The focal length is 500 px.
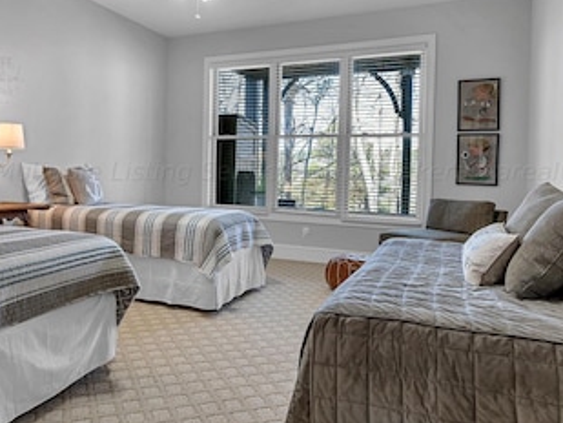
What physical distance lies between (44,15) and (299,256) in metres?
3.65

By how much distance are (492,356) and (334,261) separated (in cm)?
282

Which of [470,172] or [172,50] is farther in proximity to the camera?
[172,50]

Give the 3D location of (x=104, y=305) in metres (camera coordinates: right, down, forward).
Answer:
(-0.87, 0.45, 2.39)

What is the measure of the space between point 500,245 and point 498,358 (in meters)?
0.88

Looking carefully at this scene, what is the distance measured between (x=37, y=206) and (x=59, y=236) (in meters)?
1.59

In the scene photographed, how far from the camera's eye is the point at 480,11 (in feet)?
16.7

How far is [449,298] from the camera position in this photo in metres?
1.90

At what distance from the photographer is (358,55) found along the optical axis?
218 inches

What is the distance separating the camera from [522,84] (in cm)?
502

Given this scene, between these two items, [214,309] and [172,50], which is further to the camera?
[172,50]

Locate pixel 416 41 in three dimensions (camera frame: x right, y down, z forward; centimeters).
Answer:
(133, -175, 528)

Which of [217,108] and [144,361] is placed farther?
[217,108]

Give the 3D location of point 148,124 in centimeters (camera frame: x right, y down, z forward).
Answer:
(-164, -106, 590)

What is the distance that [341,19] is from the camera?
5548mm

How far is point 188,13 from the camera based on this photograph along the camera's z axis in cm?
527

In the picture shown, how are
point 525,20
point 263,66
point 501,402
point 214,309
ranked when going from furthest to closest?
1. point 263,66
2. point 525,20
3. point 214,309
4. point 501,402

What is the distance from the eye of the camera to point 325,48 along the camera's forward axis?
560cm

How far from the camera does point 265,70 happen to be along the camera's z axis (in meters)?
5.97

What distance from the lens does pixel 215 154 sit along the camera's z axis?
6208 millimetres

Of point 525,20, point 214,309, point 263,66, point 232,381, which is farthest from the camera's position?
point 263,66

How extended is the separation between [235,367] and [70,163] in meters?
2.96

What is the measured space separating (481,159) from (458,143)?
26 centimetres
